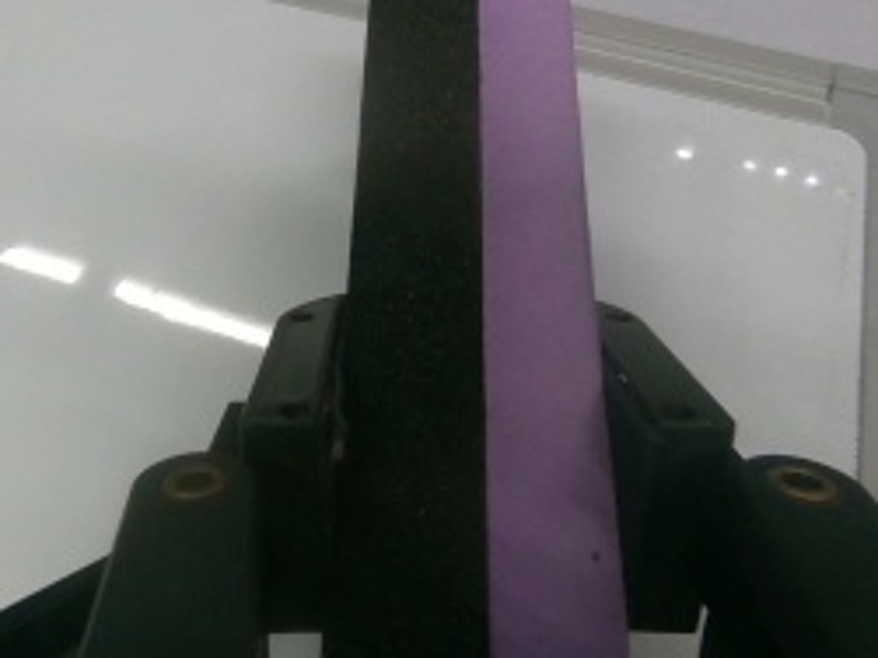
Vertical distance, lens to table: 13.2 cm
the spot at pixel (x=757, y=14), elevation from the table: 0.0 cm
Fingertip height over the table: 2.9 cm
